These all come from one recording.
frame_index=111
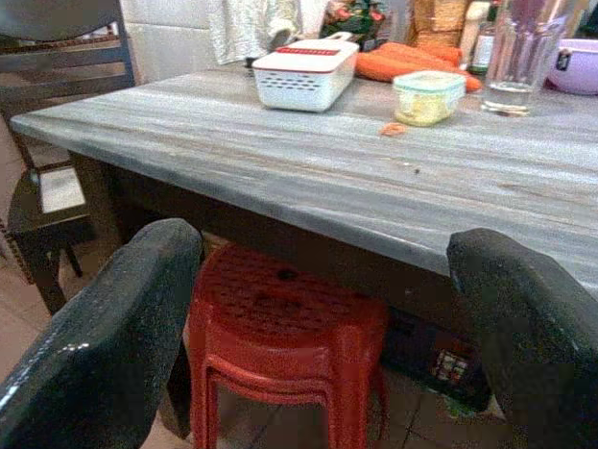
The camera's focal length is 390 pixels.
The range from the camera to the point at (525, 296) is 7.0 cm.
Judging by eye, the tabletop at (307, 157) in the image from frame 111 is 35.6 cm from the camera.
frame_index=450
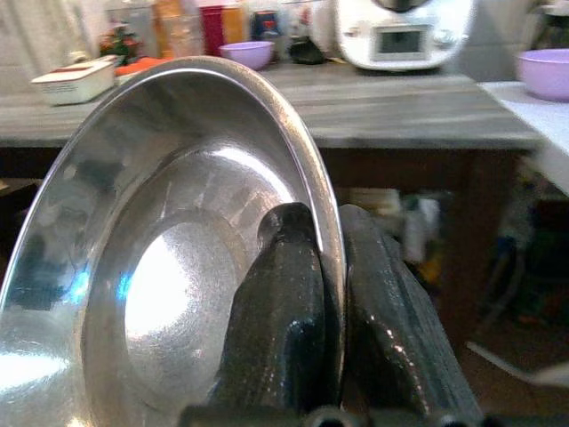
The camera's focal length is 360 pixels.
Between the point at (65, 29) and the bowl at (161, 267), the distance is 132.3 cm.
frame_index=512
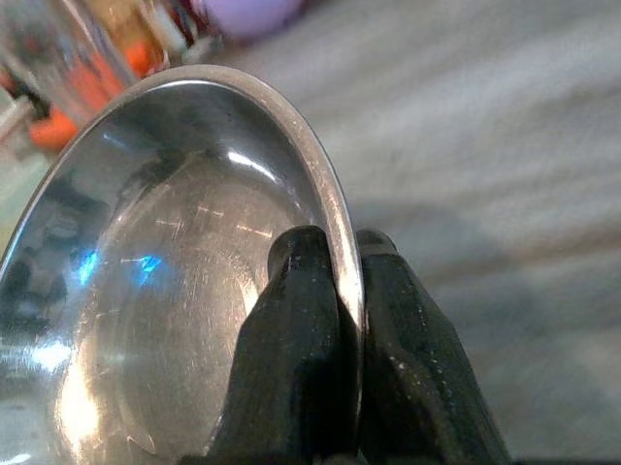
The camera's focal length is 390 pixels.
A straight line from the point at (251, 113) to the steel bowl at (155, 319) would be 8.9 cm long.
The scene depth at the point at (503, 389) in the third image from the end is 7.8 cm.
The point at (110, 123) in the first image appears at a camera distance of 45.2 cm.
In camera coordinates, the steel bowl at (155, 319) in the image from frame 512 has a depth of 15.1 cm.
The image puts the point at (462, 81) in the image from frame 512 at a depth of 20.2 cm.
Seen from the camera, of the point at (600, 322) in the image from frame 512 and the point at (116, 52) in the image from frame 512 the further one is the point at (116, 52) in the image from frame 512.
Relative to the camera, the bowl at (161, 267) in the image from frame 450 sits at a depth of 15.8 cm.
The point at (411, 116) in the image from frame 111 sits 42.4 cm from the camera.
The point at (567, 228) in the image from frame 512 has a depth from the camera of 12.3 cm.
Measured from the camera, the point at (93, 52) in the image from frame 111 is 104.3 cm away.
